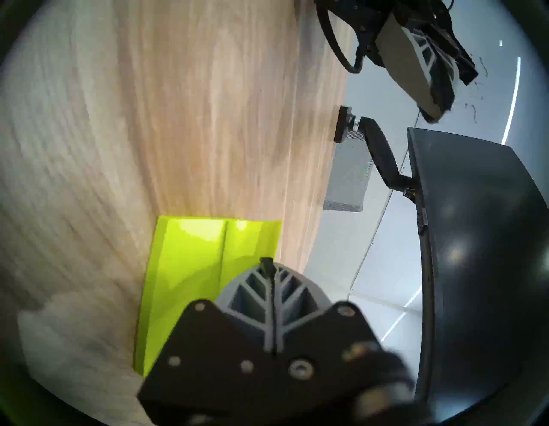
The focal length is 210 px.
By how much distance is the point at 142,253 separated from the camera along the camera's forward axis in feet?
0.246

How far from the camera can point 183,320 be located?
6.6 centimetres

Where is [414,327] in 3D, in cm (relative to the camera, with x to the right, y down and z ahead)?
(191.6, 160.4, 243.6)

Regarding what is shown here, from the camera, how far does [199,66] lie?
75mm

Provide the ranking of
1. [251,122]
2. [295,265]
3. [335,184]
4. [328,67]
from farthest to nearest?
[335,184] > [295,265] > [328,67] > [251,122]

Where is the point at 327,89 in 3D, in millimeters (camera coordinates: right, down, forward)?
(88, -185, 311)

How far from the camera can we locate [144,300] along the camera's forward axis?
7.8 centimetres

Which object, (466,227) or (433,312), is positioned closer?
(433,312)

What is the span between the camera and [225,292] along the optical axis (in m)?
0.085

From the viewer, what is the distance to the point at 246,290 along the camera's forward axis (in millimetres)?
86

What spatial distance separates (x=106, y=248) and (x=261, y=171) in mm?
115

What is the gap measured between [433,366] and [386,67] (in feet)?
0.943

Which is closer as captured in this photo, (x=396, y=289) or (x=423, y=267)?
(x=423, y=267)

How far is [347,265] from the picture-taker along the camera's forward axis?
8.286ft

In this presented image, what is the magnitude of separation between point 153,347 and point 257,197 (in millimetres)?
116

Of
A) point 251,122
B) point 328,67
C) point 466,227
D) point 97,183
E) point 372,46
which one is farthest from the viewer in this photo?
point 466,227

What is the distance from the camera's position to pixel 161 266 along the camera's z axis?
7.9 centimetres

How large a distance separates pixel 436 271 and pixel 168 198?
0.339 meters

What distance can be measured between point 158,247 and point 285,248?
0.834 feet

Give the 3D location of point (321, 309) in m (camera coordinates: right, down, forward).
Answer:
(0.018, 0.037, 0.073)

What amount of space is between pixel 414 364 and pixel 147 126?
350.0 cm

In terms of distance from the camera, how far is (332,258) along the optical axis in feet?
8.440

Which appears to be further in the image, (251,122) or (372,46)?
(372,46)
